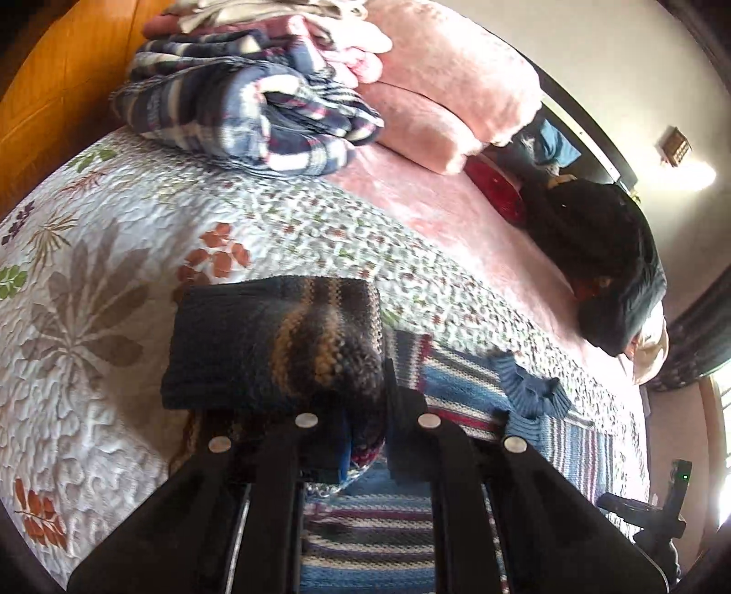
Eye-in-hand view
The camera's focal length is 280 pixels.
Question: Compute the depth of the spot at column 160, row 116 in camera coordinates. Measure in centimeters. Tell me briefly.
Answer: 21.6 centimeters or so.

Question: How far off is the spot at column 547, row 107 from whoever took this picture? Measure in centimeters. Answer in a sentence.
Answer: It's about 98.1 centimeters away.

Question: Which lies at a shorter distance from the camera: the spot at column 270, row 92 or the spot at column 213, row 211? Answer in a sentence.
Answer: The spot at column 270, row 92 is closer.

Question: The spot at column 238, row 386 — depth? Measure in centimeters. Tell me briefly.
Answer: Roughly 10.2 centimeters.

